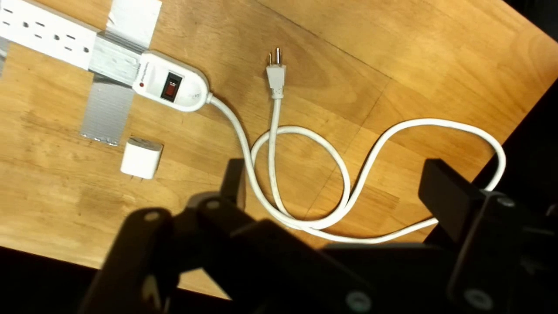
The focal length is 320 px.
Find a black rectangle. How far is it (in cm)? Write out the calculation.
Pixel: (171, 85)
Opposite edges: (166, 99), (175, 74)
Size in the image = sqrt((175 - 166)^2 + (99 - 74)^2) = 27 px
True size: about 3.0 cm
Distance from the camera = focal length * true size / size in the image = 320 * 3.0 / 27 = 35.6 cm
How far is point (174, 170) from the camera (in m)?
0.447
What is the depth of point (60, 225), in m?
0.460
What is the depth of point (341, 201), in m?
0.487
